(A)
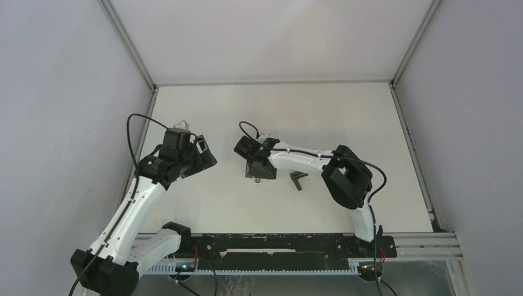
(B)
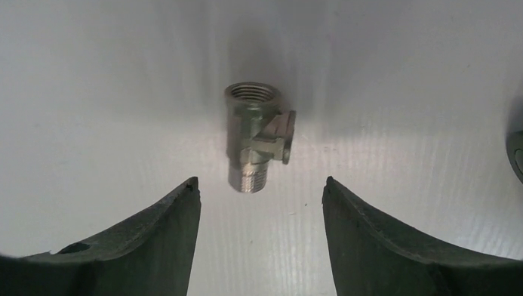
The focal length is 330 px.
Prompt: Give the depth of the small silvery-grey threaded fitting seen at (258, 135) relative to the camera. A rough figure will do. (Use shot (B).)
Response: 15 centimeters.

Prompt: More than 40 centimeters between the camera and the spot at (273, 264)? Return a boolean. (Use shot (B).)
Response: False

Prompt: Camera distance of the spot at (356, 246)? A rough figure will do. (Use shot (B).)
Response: 9 centimeters.

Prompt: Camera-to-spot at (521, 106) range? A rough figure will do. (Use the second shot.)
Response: 15 centimeters.

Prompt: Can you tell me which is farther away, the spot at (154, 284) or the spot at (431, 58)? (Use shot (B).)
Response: The spot at (431, 58).

